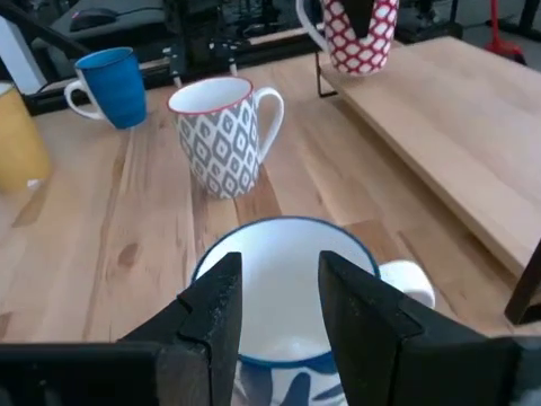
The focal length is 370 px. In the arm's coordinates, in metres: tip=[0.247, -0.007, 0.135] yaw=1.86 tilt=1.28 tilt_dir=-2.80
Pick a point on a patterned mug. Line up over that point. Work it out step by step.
Patterned mug: at (287, 376)
Going straight down, the gripper lands at: (297, 350)
Gap right in the image ≈ -0.004 m
Gap up in the image ≈ -0.007 m
Image right, in the arm's axes = (cos(yaw), sin(yaw)) = (cos(1.86), sin(1.86)) = (-0.285, 0.958)
Image up, in the arm's axes = (-sin(yaw), cos(yaw)) = (-0.958, -0.285)
Move = gap right * image right + gap up * image up = -0.004 * (-0.285, 0.958) + (-0.007) * (-0.958, -0.285) = (0.008, -0.002) m
New position = tip + move = (0.247, -0.007) + (0.008, -0.002) = (0.255, -0.009) m
Length of the move = sqrt(0.008^2 + (-0.002)^2) = 0.008 m
Lined up already (within 0.02 m)? 0.008 < 0.02, so yes
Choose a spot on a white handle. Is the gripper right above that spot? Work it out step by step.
White handle: at (402, 274)
Going straight down, the gripper lands at: (297, 350)
Gap right in the image ≈ 0.052 m
Gap up in the image ≈ 0.037 m
Image right, in the arm's axes = (cos(yaw), sin(yaw)) = (cos(1.86), sin(1.86)) = (-0.285, 0.958)
Image up, in the arm's axes = (-sin(yaw), cos(yaw)) = (-0.958, -0.285)
Move = gap right * image right + gap up * image up = 0.052 * (-0.285, 0.958) + 0.037 * (-0.958, -0.285) = (-0.050, 0.039) m
New position = tip + move = (0.247, -0.007) + (-0.050, 0.039) = (0.197, 0.032) m
Length of the move = sqrt((-0.050)^2 + 0.039^2) = 0.063 m
Lined up (within 0.02 m)? 0.063 >= 0.02, so no
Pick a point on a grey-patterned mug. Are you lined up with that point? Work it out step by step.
Grey-patterned mug: at (222, 124)
Going straight down, the gripper lands at: (297, 350)
Gap right in the image ≈ -0.044 m
Gap up in the image ≈ 0.228 m
Image right, in the arm's axes = (cos(yaw), sin(yaw)) = (cos(1.86), sin(1.86)) = (-0.285, 0.958)
Image up, in the arm's axes = (-sin(yaw), cos(yaw)) = (-0.958, -0.285)
Move = gap right * image right + gap up * image up = -0.044 * (-0.285, 0.958) + 0.228 * (-0.958, -0.285) = (-0.206, -0.107) m
New position = tip + move = (0.247, -0.007) + (-0.206, -0.107) = (0.041, -0.114) m
Length of the move = sqrt((-0.206)^2 + (-0.107)^2) = 0.232 m
Lined up (within 0.02 m)? 0.232 >= 0.02, so no
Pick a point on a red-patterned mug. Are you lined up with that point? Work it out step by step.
Red-patterned mug: at (360, 21)
Going straight down, the gripper lands at: (297, 350)
Gap right in the image ≈ 0.104 m
Gap up in the image ≈ 0.344 m
Image right, in the arm's axes = (cos(yaw), sin(yaw)) = (cos(1.86), sin(1.86)) = (-0.285, 0.958)
Image up, in the arm's axes = (-sin(yaw), cos(yaw)) = (-0.958, -0.285)
Move = gap right * image right + gap up * image up = 0.104 * (-0.285, 0.958) + 0.344 * (-0.958, -0.285) = (-0.359, 0.002) m
New position = tip + move = (0.247, -0.007) + (-0.359, 0.002) = (-0.112, -0.005) m
Length of the move = sqrt((-0.359)^2 + 0.002^2) = 0.359 m
Lined up (within 0.02 m)? 0.359 >= 0.02, so no
